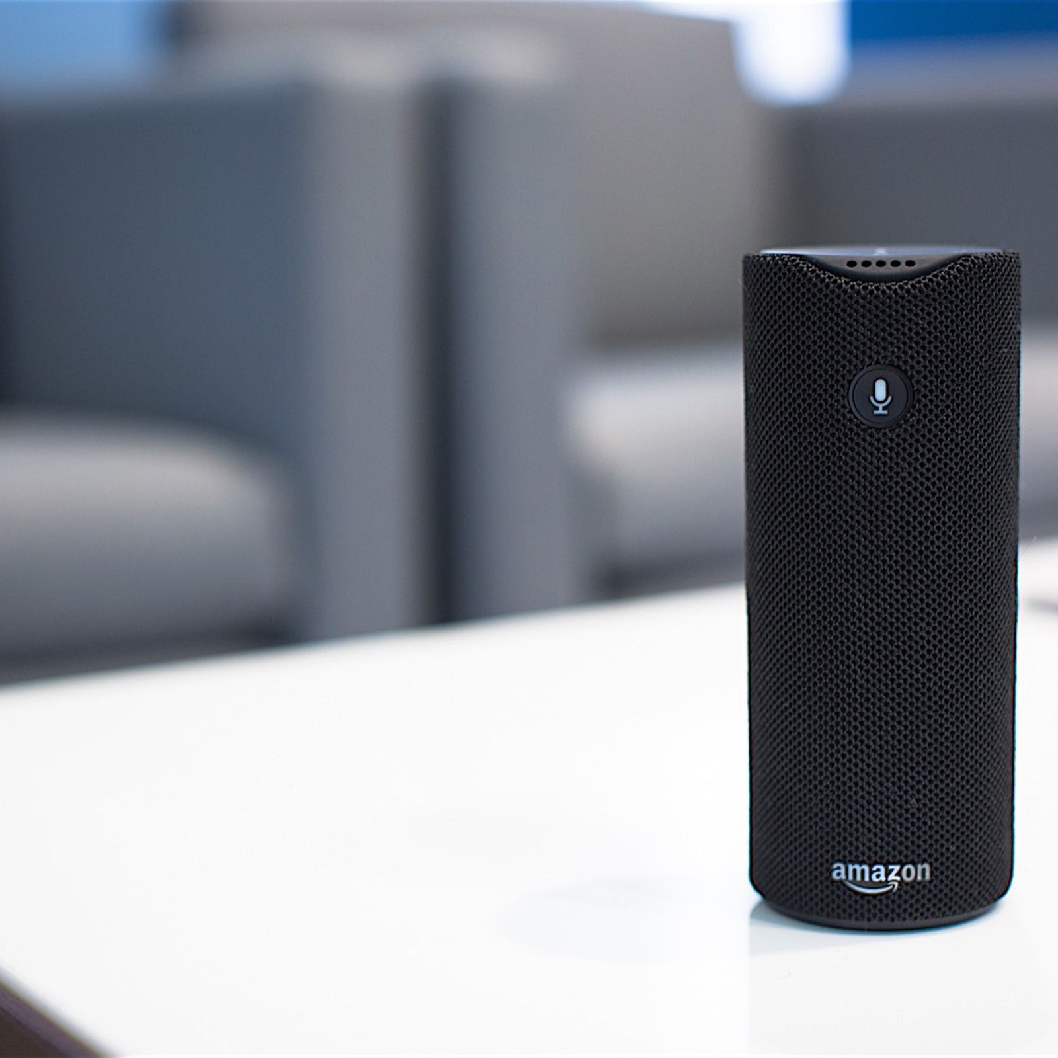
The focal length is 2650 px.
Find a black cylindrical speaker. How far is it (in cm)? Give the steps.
Position in the image: (883, 579)
Opposite edges: (883, 251), (883, 927)
Apparent span = 927 - 251 = 676 px
Actual span ≈ 17.1 cm
Distance from the camera = focal length * actual span / apparent span = 2650 * 17.1 / 676 = 67.0 cm
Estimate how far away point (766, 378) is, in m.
0.671
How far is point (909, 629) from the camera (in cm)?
67.0
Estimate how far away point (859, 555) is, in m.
0.667
